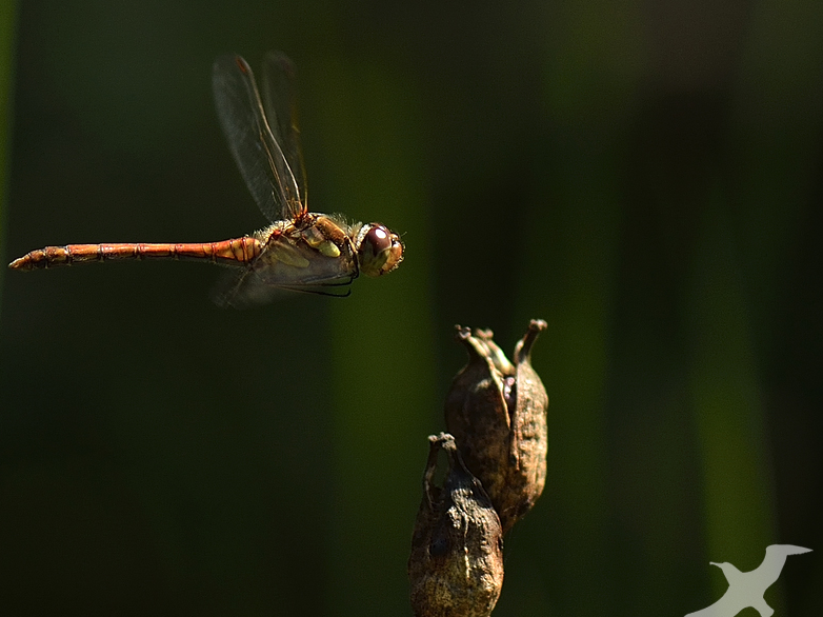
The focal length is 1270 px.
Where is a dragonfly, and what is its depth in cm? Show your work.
Position in the image: (277, 197)
Edges: (15, 260), (400, 238)
Span in pixels = √((400 - 15)² + (260 - 238)²) = 386 px
Real span ≈ 4.5 cm
Distance = focal length · real span / span in pixels = 1270 · 4.5 / 386 = 14.8 cm
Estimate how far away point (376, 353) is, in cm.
15.9
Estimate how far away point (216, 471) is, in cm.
17.3
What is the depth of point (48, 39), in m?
0.179
